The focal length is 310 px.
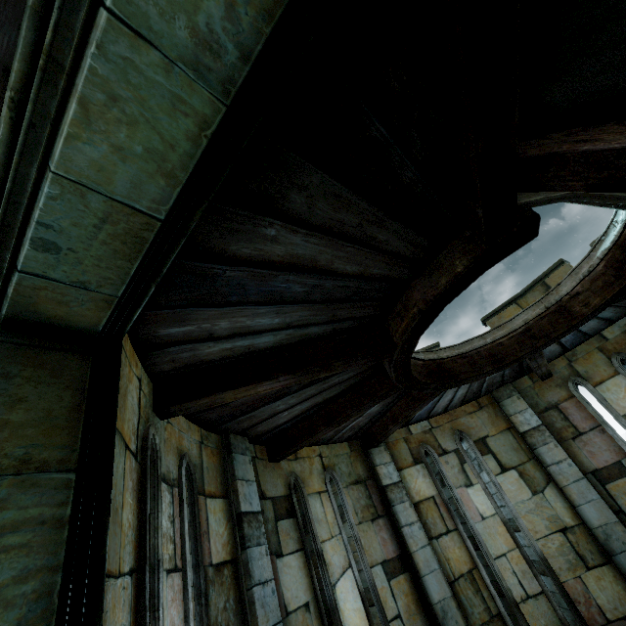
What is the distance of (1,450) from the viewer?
115 centimetres

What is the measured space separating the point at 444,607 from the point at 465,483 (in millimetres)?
2214

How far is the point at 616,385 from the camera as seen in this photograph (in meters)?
6.27

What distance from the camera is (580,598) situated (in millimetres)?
5430

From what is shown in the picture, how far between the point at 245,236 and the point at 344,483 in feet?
18.3

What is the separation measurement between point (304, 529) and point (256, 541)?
4.94 ft

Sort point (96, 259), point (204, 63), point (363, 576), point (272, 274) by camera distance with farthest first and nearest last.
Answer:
point (363, 576), point (272, 274), point (96, 259), point (204, 63)

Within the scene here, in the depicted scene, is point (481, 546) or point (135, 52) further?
point (481, 546)

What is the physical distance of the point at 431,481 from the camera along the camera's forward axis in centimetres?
667

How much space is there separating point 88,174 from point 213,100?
20.0 inches

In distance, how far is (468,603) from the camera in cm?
541

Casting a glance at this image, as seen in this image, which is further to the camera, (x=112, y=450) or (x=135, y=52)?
(x=112, y=450)

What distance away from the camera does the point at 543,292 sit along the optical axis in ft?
24.6

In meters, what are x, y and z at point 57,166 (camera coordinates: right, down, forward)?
(-0.85, -0.49, 1.05)

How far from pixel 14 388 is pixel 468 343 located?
229 inches

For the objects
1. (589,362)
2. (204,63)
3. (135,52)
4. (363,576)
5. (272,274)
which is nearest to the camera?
(135,52)

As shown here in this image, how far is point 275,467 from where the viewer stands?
5.24m

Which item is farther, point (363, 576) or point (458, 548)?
point (458, 548)

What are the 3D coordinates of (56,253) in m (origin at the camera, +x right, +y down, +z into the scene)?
(-1.03, -0.24, 1.26)

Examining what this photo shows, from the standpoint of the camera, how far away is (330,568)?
15.8 feet

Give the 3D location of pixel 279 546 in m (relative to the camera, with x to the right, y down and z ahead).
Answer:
(-0.47, 3.24, 4.35)

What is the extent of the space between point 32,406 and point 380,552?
20.1 ft

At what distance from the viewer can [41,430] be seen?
1258 mm
